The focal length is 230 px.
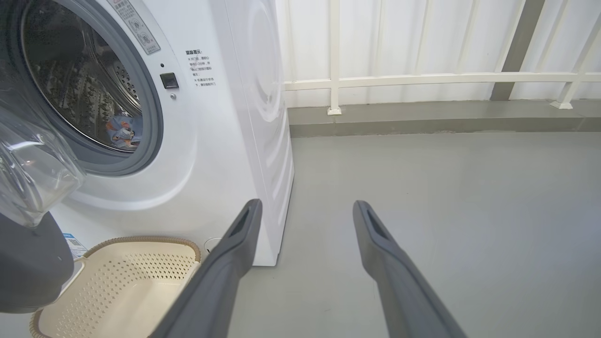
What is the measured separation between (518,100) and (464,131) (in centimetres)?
40.0

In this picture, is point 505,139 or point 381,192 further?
point 505,139

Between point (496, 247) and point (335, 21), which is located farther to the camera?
point (335, 21)

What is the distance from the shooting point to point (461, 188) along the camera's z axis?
707 mm

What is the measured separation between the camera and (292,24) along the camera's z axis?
95.8 centimetres

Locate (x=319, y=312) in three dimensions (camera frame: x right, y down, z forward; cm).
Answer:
(3.7, 29.0, 45.0)

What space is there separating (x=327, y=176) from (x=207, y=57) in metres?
0.605

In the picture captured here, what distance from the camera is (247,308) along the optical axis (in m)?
0.474

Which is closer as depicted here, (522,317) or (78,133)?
(522,317)

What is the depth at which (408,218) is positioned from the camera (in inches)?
24.83

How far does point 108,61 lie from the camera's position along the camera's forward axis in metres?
0.543

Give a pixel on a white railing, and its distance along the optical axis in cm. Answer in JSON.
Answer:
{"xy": [422, 77], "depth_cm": 100.8}

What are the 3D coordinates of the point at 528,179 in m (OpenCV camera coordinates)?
(0.732, 0.038, 0.704)

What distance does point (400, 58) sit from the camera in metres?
1.016

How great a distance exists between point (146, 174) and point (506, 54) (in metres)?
1.399

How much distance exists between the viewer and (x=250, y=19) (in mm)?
388

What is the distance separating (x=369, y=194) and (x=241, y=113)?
0.523m

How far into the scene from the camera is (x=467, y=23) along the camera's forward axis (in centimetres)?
91.5
